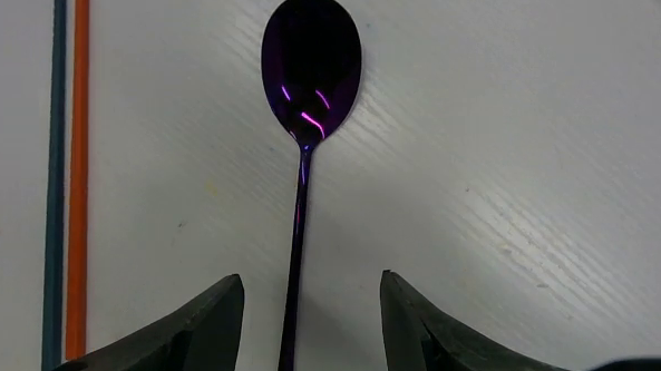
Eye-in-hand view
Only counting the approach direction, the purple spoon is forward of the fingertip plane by 8.3 cm.
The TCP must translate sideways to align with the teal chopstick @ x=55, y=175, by 12.0 cm left.
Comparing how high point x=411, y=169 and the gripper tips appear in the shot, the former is higher.
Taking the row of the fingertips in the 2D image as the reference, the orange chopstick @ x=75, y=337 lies below it.
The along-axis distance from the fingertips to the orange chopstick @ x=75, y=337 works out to 1.3 cm.
